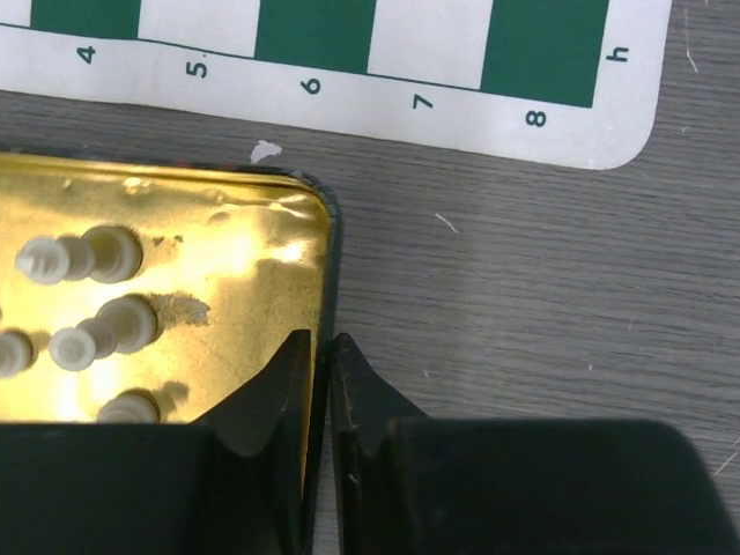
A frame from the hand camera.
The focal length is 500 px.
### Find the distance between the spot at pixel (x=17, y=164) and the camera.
15.4 cm.

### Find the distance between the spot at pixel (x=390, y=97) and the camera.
16.4 cm.

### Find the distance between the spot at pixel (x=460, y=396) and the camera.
17.5 cm.

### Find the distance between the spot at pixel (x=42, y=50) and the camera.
15.4 cm.

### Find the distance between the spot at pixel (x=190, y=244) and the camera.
16.1 cm.

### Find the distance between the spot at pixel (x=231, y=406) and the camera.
8.6 cm.

